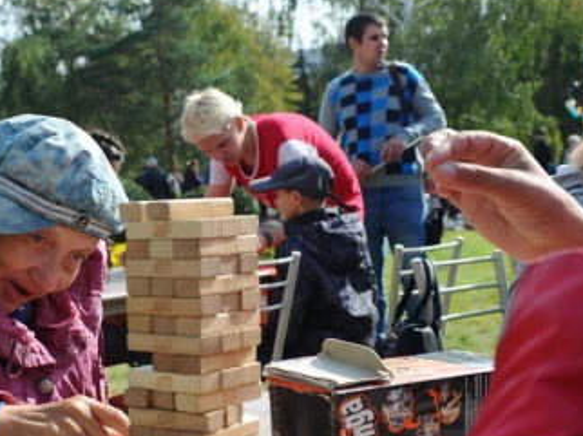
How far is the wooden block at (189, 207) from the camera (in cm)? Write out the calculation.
Endpoints: (145, 211), (233, 206)
Real span ≈ 10.0 cm
Apparent span = √((233 − 145)² + (211 − 206)²) = 88 px
Focal length ≈ 1100 px
Depth = focal length × real span ÷ apparent span = 1100 × 10.0 ÷ 88 = 125.0 cm
